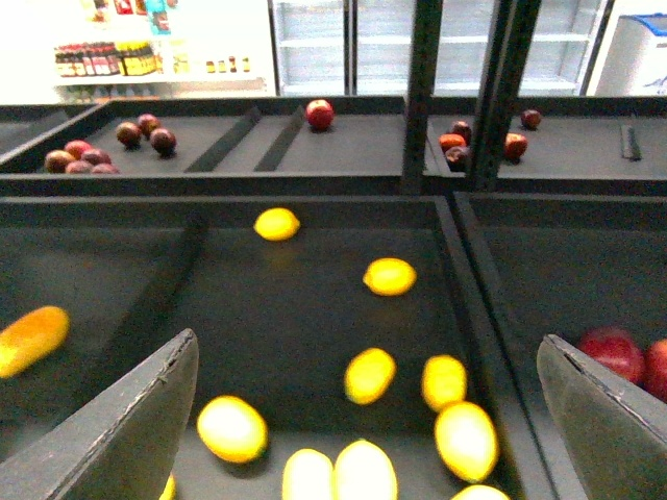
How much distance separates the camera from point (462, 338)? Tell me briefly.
About 62.9 cm.
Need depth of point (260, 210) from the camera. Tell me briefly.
Maybe 89.9 cm.
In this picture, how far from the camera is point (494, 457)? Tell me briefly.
Depth: 44.3 cm.
